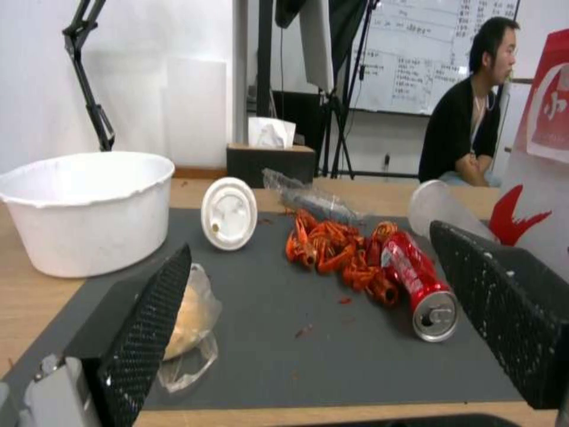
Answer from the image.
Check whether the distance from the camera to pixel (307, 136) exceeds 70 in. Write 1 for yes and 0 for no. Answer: 1
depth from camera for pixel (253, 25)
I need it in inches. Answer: 96.3 in
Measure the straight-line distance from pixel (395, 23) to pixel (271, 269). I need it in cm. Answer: 253.9 cm
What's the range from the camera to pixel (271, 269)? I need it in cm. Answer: 44.7 cm
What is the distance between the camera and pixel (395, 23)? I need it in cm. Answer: 241.2 cm
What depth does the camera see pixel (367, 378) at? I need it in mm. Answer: 290 mm
